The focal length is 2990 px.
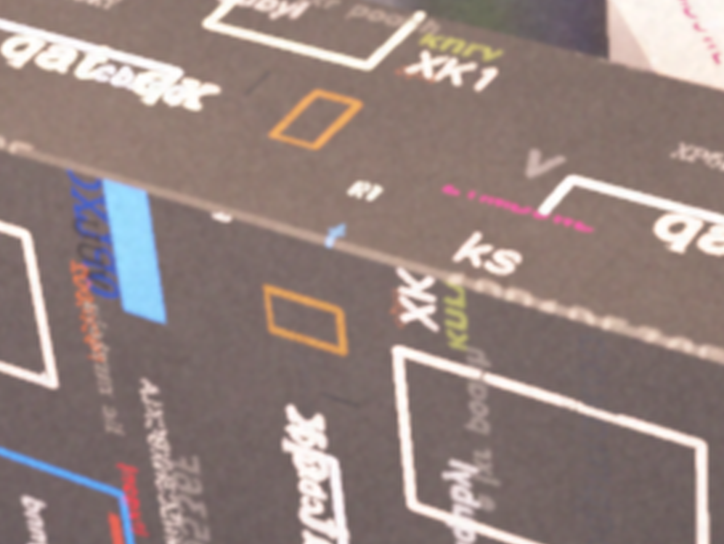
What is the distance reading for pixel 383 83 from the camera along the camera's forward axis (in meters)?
0.430

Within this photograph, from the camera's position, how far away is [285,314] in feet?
1.358

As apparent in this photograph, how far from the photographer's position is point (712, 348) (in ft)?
1.234

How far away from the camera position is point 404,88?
1.407ft

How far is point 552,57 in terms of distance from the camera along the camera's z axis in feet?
1.418

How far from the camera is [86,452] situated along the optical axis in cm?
45.7

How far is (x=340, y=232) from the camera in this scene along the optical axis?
1.320 feet
